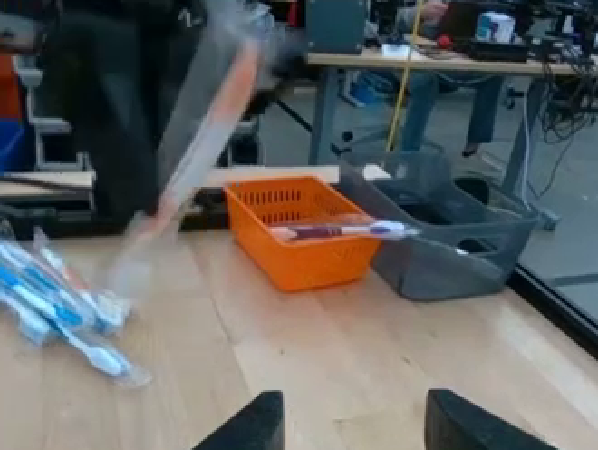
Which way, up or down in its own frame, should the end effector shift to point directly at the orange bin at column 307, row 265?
You'd move down.

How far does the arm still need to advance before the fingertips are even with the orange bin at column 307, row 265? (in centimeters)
Roughly 41.2 centimetres ahead of the tips.

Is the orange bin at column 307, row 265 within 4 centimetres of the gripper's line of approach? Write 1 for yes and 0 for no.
0

